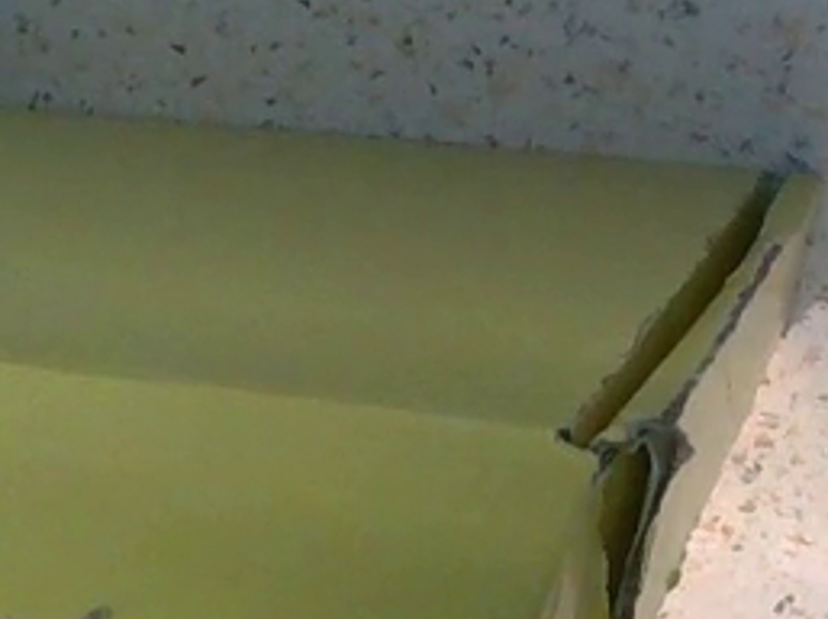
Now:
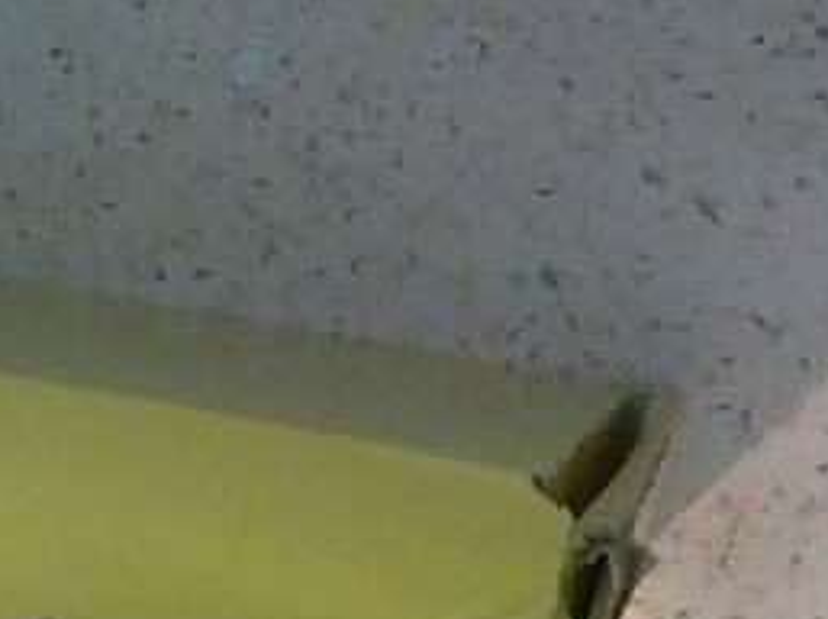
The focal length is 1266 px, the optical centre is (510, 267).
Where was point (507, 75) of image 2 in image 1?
out of view
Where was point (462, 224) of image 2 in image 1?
out of view
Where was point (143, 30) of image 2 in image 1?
out of view
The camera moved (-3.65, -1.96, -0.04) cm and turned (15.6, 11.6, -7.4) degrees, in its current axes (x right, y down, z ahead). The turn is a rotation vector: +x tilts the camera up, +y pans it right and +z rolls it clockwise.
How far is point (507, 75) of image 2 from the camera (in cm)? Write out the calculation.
Match in image 1: out of view, so can't triangulate
Depth by eye ≈ 23.9 cm
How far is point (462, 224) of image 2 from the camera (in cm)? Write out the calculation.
Match in image 1: out of view, so can't triangulate
Depth by eye ≈ 23.8 cm
